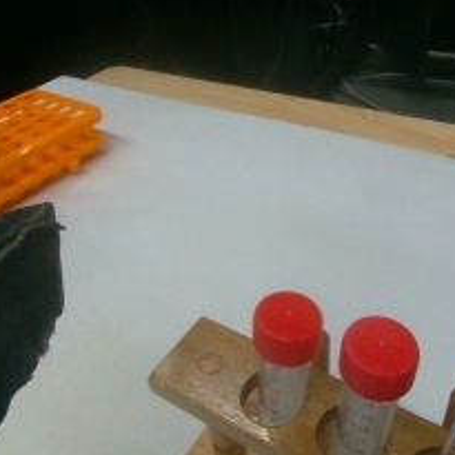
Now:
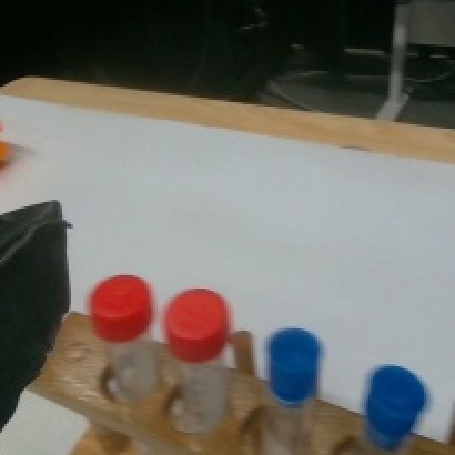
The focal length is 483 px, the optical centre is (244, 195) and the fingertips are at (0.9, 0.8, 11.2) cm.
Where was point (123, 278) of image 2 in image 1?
[290, 296]
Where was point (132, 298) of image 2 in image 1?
[303, 320]
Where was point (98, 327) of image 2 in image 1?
[262, 347]
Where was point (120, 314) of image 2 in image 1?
[291, 336]
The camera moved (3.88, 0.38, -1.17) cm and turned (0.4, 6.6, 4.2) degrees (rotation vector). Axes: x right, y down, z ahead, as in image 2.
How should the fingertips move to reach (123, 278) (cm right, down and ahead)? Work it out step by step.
Match in image 1: (290, 296)
Lens distortion: small
Without the rotation = (290, 296) rotated by (-0.4, -6.6, -4.2) degrees = (242, 297)
Parallax in x = 242 - 123 = 119 px
Pixels from centre = 242 - 244 = -2 px
Depth = (focal length * move right - pixels from centre * move ahead) / parallax = (483 * 3.88 - (-2) * (-1.17)) / 119 = (1874.04 - 2.34) / 119 = 1871.7 / 119 = 15.7 cm
Right of the camera = (x - centre x) * depth / focal length = (123 - 244) * 15.7 / 483 = -3.9 cm
Down from the camera = (y - centre y) * depth / focal length = (278 - 195) * 15.7 / 483 = 2.7 cm
Offset = (right, down, depth) - fingertips = (-3.9, 2.7, 15.7) - (0.9, 0.8, 11.2) = (-4.8, 1.9, 4.5) cm
Would closing now pinch that exact spot? no
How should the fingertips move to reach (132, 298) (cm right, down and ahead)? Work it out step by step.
Match in image 1: (303, 320)
Lens distortion: small
Without the rotation = (303, 320) rotated by (-0.4, -6.6, -4.2) degrees = (256, 320)
Parallax in x = 256 - 132 = 124 px
Pixels from centre = 256 - 244 = 12 px
Depth = (focal length * move right - pixels from centre * move ahead) / parallax = (483 * 3.88 - 12 * (-1.17)) / 124 = (1874.04 - (-14.04)) / 124 = 1888.08 / 124 = 15.2 cm
Right of the camera = (x - centre x) * depth / focal length = (132 - 244) * 15.2 / 483 = -3.5 cm
Down from the camera = (y - centre y) * depth / focal length = (298 - 195) * 15.2 / 483 = 3.2 cm
Offset = (right, down, depth) - fingertips = (-3.5, 3.2, 15.2) - (0.9, 0.8, 11.2) = (-4.4, 2.4, 4.0) cm
Would closing now pinch that exact spot? no
